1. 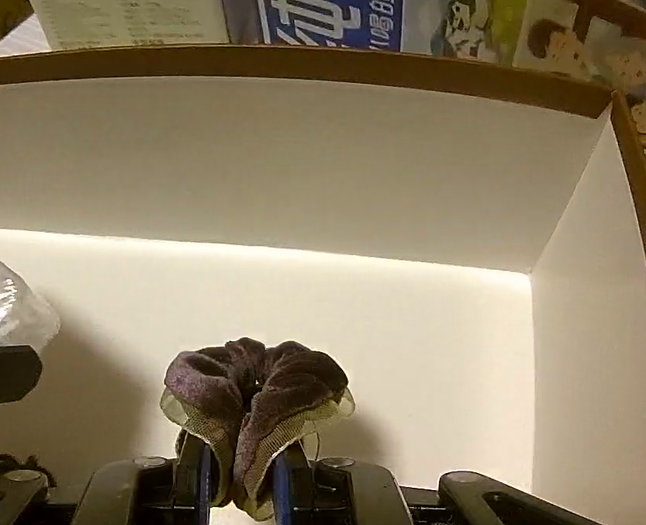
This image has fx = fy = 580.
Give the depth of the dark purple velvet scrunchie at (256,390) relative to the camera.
Its depth is about 5.2 inches.

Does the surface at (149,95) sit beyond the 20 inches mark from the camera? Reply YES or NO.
NO

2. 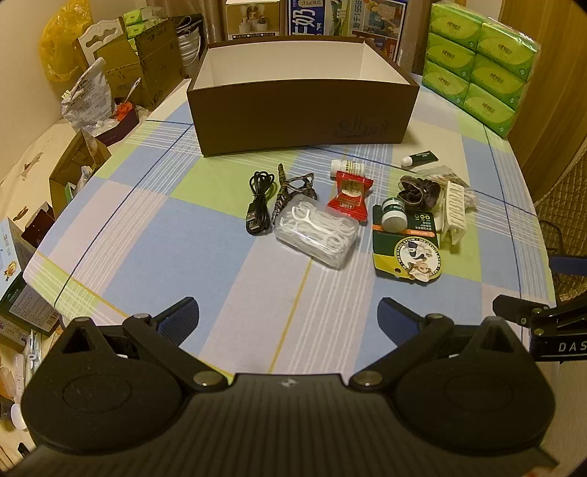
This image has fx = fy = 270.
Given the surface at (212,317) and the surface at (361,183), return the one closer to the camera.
The surface at (212,317) is the nearer one.

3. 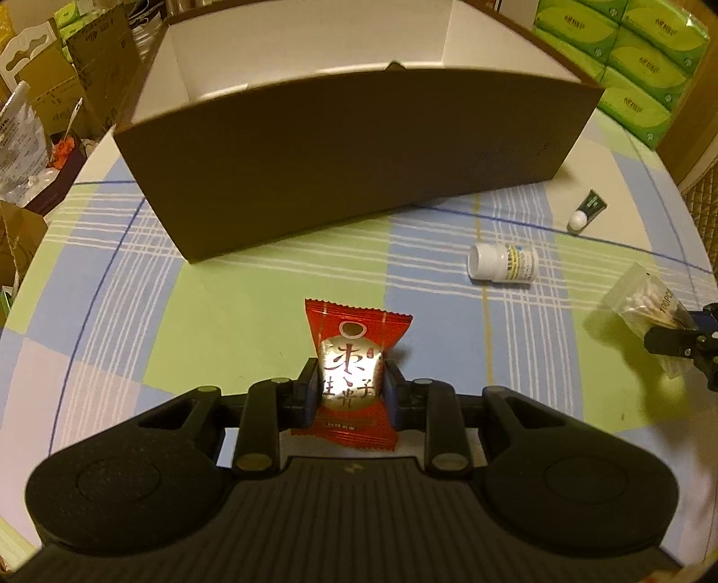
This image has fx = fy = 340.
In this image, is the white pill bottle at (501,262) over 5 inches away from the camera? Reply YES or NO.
YES

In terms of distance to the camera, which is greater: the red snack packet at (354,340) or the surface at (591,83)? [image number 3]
the surface at (591,83)

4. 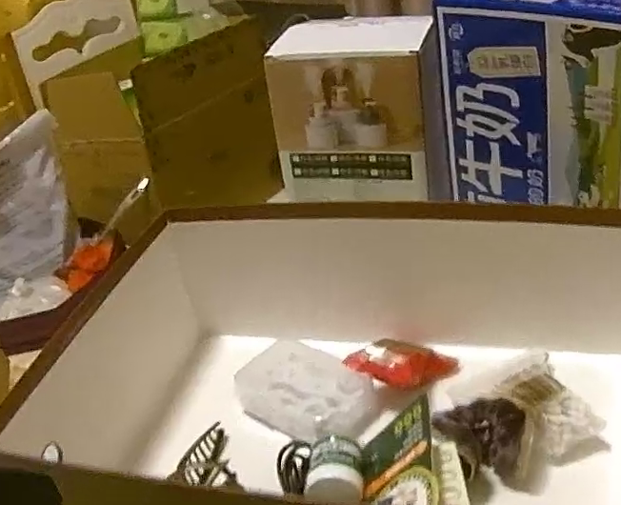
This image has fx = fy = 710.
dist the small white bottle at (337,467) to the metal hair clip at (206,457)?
Roughly 4.5 inches in a straight line.

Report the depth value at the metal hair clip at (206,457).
That's 17.5 inches.

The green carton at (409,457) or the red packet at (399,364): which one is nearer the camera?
The green carton is closer.

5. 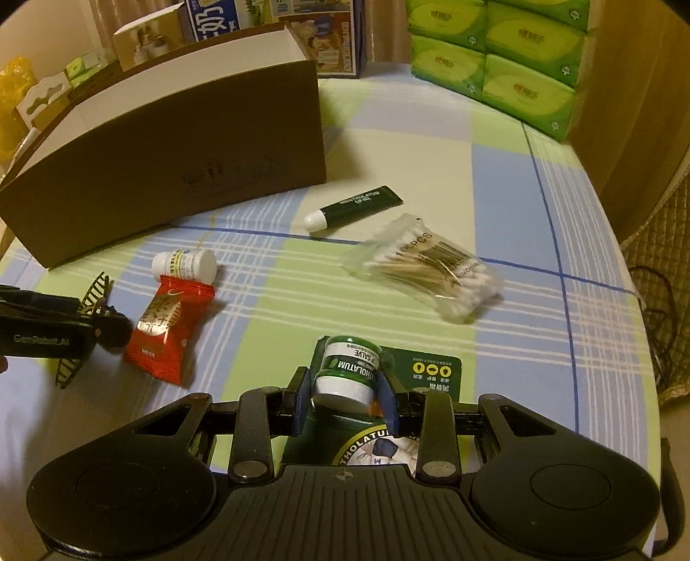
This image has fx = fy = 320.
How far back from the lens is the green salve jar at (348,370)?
Its depth is about 5.1 inches.

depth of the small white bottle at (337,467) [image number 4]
Approximately 14.5 inches.

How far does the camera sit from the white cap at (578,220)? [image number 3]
That's 9.4 inches.

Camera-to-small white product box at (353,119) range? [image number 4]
I'd estimate 23.1 inches.

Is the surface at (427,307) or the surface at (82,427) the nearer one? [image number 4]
The surface at (82,427), by the look of it.

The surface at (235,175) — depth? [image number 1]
The surface at (235,175) sits about 9.0 inches away.

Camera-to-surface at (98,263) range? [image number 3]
Estimated at 8.5 inches.

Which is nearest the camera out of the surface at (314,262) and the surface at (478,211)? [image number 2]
Looks like the surface at (314,262).

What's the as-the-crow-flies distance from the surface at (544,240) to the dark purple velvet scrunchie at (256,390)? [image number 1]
Just about 6.2 inches.

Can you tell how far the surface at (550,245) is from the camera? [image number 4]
It's roughly 17.1 inches from the lens.

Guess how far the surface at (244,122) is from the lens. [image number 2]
The surface at (244,122) sits about 14.4 inches away.

